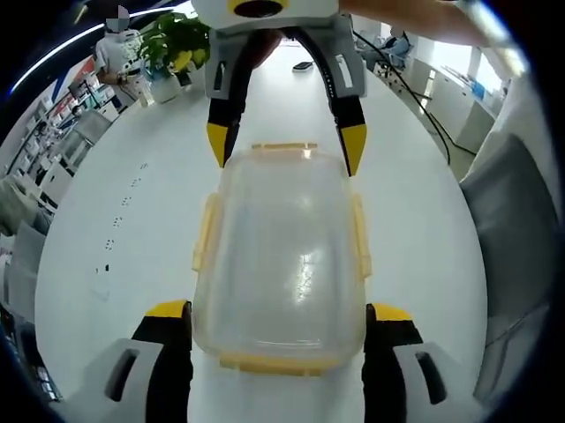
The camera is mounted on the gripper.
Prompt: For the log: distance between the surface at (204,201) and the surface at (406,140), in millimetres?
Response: Roughly 365 millimetres.

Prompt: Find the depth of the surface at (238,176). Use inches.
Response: Looks like 7.4 inches.

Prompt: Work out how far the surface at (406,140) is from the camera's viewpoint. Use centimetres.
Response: It's 27.4 centimetres away.

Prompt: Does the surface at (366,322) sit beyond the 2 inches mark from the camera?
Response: yep

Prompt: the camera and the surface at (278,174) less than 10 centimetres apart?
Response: nope

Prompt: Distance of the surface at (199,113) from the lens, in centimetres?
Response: About 37.7 centimetres from the camera.

